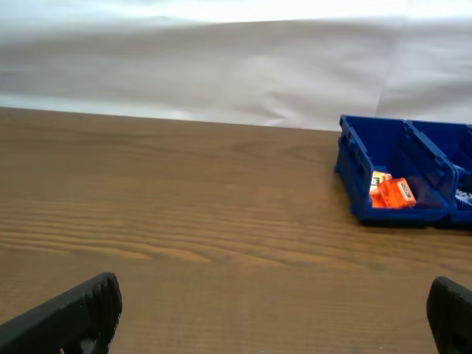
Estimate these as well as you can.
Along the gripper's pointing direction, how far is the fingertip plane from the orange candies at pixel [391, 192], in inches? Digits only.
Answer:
11.0
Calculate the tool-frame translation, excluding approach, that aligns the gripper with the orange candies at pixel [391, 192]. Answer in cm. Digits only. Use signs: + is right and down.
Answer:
[+13.5, +11.7]
